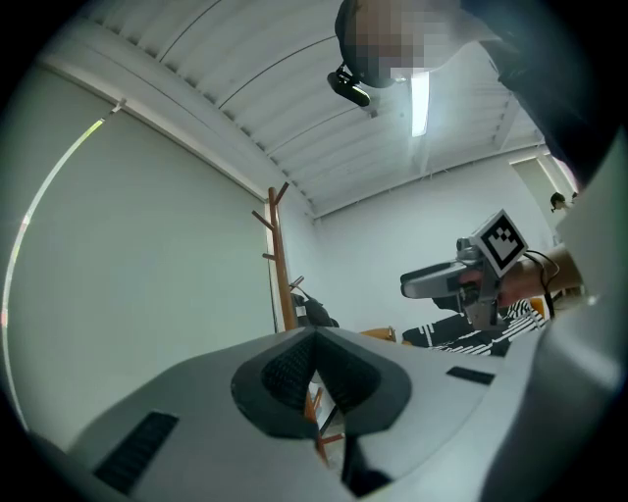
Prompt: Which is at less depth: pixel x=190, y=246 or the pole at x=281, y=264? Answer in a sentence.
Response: Comparing pixel x=190, y=246 and the pole at x=281, y=264, the smaller distance from the camera belongs to the pole at x=281, y=264.

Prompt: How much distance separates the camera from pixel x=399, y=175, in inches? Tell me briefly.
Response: Measured from the camera, pixel x=399, y=175 is 88.7 inches away.

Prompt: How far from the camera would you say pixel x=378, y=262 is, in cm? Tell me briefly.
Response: Looking through the camera, pixel x=378, y=262 is about 228.2 centimetres away.

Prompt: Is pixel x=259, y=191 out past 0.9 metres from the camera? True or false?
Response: true

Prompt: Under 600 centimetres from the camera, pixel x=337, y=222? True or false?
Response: true

